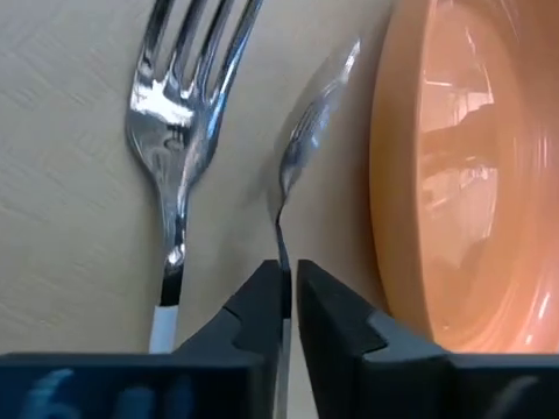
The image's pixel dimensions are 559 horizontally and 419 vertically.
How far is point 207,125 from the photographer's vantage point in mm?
96

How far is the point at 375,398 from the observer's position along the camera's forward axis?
54 millimetres

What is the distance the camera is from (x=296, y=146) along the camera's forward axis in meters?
0.120

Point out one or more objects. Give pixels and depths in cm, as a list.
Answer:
- spoon (312,121): 12.6 cm
- fork (176,116): 8.9 cm

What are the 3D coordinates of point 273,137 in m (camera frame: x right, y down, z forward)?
(-0.002, -0.021, 0.114)

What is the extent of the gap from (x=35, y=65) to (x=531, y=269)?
272mm

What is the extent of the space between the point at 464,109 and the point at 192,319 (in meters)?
0.175

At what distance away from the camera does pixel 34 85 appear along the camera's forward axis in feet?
0.237

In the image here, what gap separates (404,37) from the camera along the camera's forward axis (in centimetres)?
12.8

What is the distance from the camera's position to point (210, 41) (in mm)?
95

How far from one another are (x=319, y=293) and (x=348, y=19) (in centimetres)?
10.6

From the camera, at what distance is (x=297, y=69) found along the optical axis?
4.79 inches

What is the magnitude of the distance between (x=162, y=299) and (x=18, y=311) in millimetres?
30

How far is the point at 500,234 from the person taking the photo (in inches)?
9.03

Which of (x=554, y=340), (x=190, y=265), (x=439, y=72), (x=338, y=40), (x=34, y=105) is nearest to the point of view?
(x=34, y=105)

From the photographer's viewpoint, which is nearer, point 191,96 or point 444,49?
point 191,96

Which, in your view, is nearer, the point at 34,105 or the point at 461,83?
the point at 34,105

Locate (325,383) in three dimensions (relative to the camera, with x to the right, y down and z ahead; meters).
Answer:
(0.009, 0.035, 0.076)
